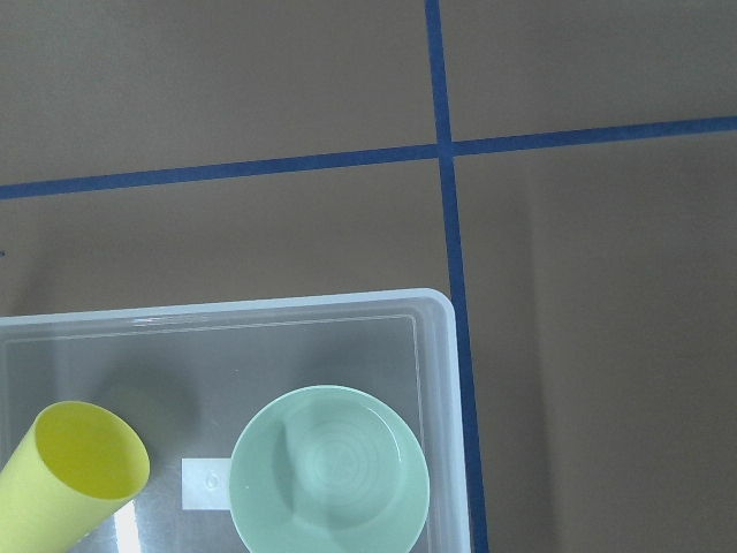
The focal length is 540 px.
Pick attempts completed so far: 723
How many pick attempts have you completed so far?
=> 723 pick attempts
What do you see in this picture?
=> A translucent plastic bin holding a pale green bowl and a yellow cup-like object sits on a brownish-grey surface marked with crossing blue lines.
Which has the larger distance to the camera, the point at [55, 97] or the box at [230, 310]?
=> The point at [55, 97]
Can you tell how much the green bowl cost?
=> No, I can't tell its price from the photo.
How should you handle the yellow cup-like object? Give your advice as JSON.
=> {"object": "yellow cup-like object", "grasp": "close gently around its sides or pinch its rim", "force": "light", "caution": "avoid knocking the green bowl beside it"}
